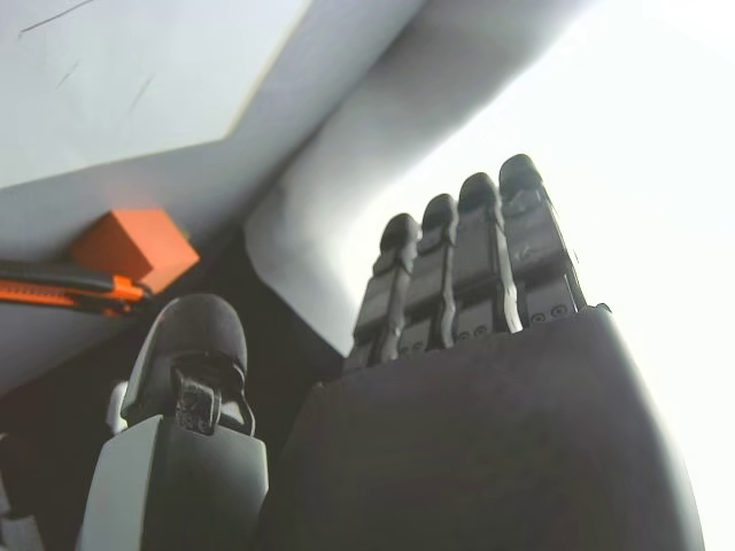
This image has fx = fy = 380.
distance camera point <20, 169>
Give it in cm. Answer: 19.2 centimeters
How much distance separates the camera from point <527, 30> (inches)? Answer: 12.2 inches
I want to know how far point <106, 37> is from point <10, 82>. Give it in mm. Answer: 41 millimeters
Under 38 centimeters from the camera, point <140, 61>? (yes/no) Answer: Yes
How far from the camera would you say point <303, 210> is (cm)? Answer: 48.9 centimeters
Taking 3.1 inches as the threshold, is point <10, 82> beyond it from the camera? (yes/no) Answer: Yes
